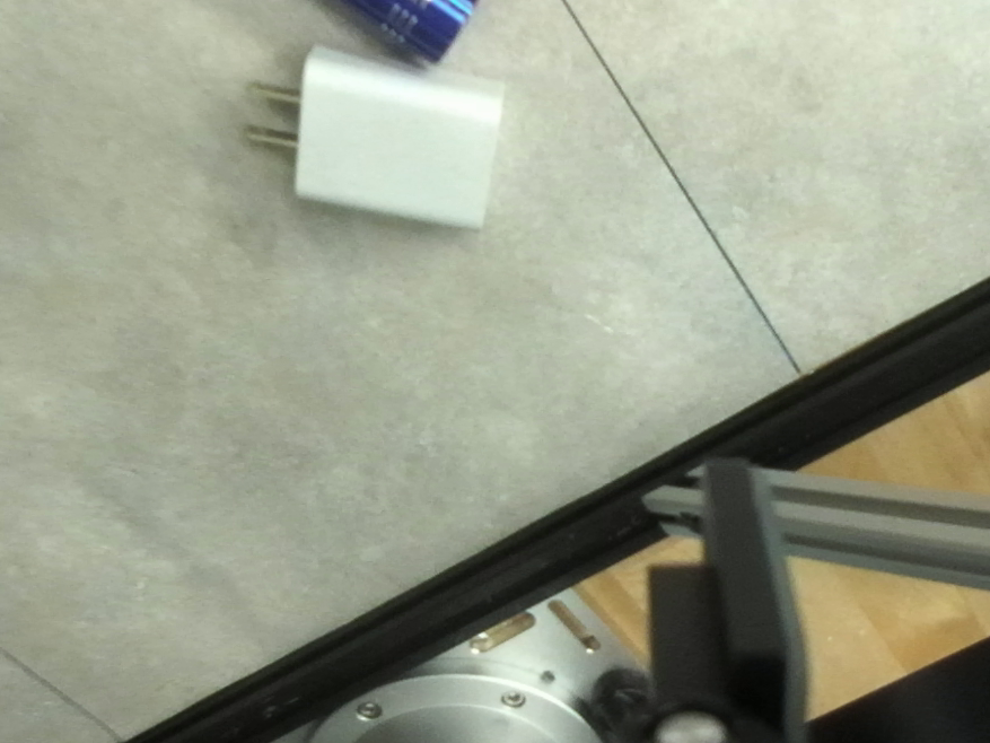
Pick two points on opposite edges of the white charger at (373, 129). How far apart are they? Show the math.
Physical size ≈ 3.8 cm
Edges: (359, 206), (385, 64)
Size in pixels = √((385 − 359)² + (206 − 64)²) = 144 px
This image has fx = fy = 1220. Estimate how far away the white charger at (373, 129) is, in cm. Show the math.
Depth = focal length × physical size ÷ size in pixels = 1220 × 3.8 ÷ 144 = 32.2 cm
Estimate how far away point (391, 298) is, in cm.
37.9
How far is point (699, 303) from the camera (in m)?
0.387
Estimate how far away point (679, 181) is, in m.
0.364
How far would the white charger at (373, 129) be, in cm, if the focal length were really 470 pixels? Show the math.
Depth = focal length × physical size ÷ size in pixels = 470 × 3.8 ÷ 144 = 12.4 cm
